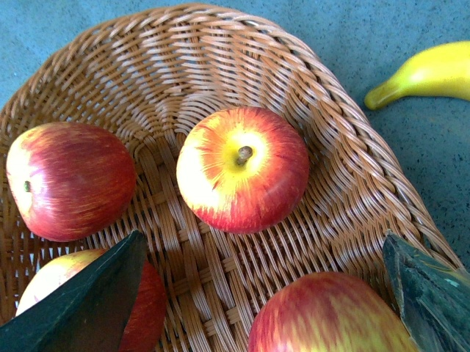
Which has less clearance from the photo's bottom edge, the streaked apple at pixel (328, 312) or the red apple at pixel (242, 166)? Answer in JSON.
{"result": "the streaked apple"}

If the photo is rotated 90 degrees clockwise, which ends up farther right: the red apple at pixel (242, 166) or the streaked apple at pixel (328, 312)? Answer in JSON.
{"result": "the red apple"}

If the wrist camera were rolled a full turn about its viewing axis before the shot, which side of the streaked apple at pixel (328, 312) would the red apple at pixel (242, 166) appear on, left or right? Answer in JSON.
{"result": "left"}

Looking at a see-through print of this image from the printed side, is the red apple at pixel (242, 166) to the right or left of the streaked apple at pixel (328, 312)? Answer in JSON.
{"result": "left"}

